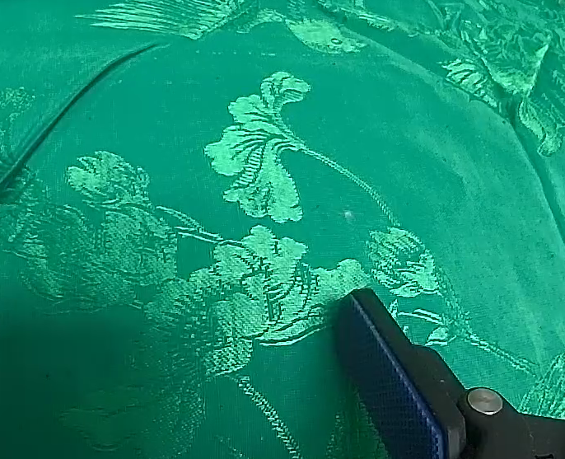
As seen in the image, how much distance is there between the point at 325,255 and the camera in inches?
5.30

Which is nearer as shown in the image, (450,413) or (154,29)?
(450,413)

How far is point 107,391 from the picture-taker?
0.106 meters

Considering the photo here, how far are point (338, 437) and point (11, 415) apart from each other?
74 millimetres

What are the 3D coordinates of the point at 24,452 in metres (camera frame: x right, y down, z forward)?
(-0.053, 0.052, 0.095)

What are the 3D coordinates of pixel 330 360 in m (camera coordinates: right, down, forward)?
(0.013, 0.032, 0.121)

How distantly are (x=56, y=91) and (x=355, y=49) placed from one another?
0.109 metres

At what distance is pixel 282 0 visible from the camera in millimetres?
189

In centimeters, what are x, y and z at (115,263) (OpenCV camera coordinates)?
(-4.1, 0.9, 12.2)

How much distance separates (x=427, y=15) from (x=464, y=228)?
0.106m

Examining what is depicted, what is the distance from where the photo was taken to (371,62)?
178 millimetres

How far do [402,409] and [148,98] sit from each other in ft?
0.379

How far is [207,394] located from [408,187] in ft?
0.275

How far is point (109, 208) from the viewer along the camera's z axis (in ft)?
0.422

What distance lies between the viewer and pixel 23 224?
0.397 feet

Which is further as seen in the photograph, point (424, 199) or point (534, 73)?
point (534, 73)

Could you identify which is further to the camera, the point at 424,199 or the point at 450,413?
the point at 424,199

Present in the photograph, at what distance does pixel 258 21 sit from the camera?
179 millimetres

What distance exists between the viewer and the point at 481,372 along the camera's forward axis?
0.126 meters

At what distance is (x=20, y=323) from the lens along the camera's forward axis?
0.109m

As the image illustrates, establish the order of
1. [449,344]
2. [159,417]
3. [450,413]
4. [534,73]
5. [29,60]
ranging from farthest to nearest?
[534,73] → [29,60] → [449,344] → [159,417] → [450,413]

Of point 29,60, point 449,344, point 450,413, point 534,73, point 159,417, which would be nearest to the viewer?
point 450,413

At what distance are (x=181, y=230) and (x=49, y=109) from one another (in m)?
0.059
